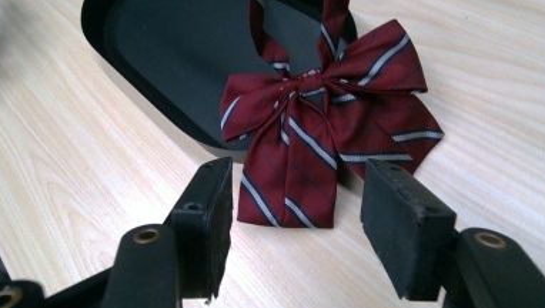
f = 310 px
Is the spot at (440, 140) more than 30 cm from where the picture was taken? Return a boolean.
False

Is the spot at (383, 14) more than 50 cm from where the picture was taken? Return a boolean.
False

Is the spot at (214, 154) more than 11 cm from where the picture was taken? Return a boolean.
True

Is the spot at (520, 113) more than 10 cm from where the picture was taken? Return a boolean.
True

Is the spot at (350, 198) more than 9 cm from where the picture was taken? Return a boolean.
True

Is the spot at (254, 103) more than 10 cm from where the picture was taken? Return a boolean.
True

